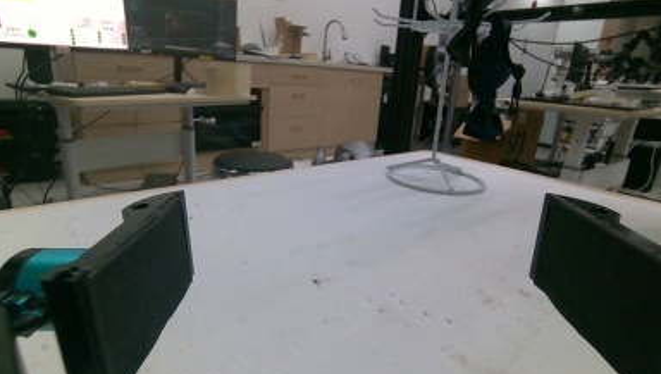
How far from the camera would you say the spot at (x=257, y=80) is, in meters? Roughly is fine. 2.86 m
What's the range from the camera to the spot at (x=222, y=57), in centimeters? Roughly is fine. 191 cm
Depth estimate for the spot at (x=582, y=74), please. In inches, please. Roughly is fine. 102 in
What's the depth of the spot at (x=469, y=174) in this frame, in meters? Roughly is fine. 0.57 m
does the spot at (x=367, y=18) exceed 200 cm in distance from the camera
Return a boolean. true
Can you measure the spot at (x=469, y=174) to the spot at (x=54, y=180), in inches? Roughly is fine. 96 in
